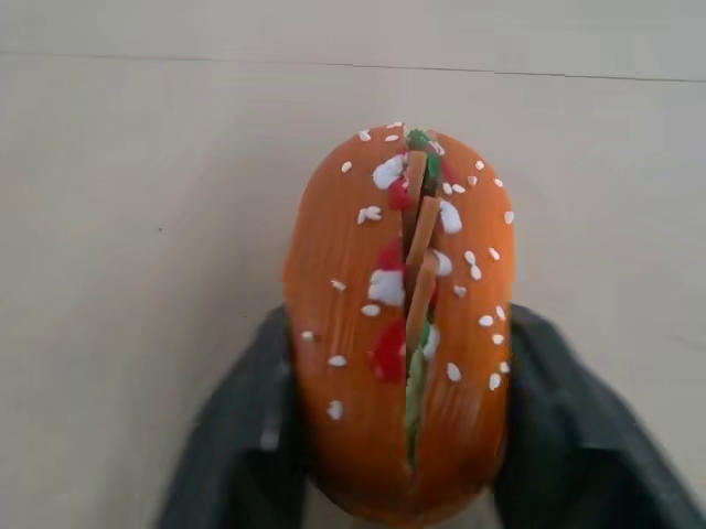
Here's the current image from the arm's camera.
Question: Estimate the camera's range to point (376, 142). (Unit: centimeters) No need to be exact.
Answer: 8 cm

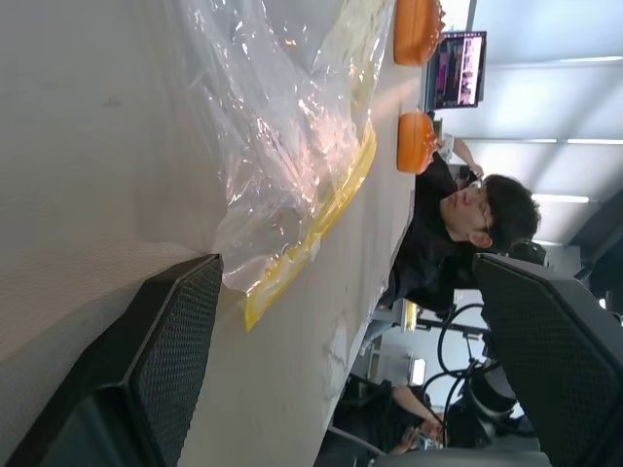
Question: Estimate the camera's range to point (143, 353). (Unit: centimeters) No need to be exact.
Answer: 6 cm

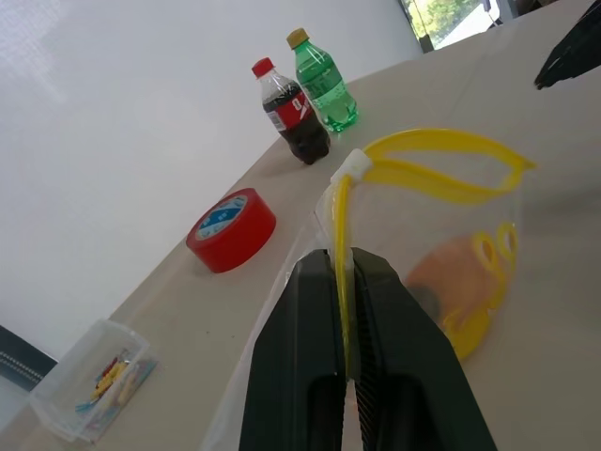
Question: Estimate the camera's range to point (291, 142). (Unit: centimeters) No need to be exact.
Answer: 52 cm

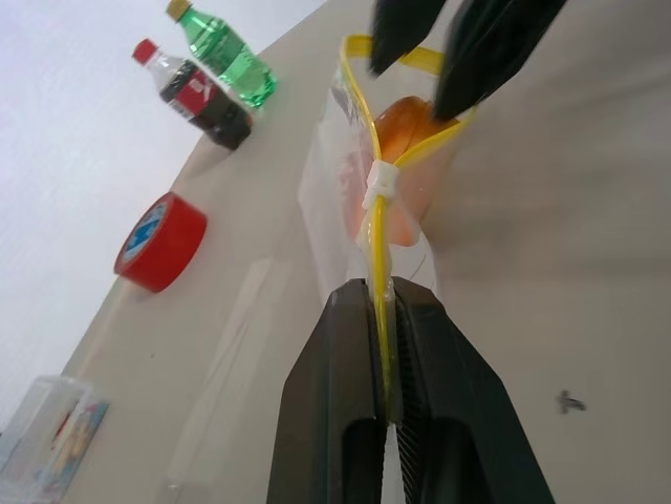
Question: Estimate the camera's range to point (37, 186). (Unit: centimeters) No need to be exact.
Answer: 64 cm

